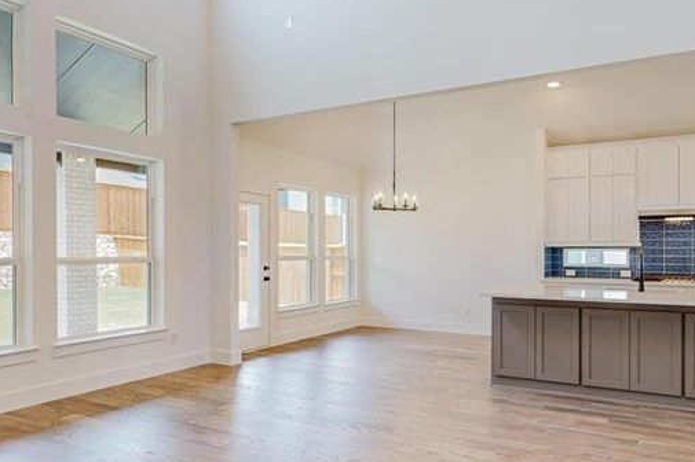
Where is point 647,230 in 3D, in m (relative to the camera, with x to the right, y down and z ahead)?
(3.96, -0.01, 5.99)

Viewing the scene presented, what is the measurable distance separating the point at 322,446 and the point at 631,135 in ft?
17.9

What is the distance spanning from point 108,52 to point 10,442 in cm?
360

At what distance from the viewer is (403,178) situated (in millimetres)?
8352

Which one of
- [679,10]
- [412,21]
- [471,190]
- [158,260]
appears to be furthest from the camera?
[471,190]

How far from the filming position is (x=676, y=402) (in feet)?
12.0

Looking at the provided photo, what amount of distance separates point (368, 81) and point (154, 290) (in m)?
3.15

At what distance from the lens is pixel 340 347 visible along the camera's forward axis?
6828 mm

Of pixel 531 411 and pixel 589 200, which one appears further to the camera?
pixel 589 200

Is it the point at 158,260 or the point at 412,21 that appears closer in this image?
the point at 412,21

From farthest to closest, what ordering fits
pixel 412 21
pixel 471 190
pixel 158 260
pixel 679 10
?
pixel 471 190 > pixel 158 260 > pixel 412 21 > pixel 679 10

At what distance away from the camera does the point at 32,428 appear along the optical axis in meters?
4.09

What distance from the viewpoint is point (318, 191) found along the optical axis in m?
8.06

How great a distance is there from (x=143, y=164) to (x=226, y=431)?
3149 mm

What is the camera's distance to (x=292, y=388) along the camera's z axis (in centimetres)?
481

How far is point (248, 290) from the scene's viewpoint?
7.08 m

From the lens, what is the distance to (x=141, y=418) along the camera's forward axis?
4.18 m

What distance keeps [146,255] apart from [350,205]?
3831 mm

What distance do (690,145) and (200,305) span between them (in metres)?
6.16

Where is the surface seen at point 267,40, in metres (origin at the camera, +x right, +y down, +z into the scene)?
(-0.80, -2.05, 5.77)

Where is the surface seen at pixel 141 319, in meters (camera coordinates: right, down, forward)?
(-2.08, 0.94, 5.69)

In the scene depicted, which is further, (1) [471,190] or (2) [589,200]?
(1) [471,190]

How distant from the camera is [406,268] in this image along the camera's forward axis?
8.30 m
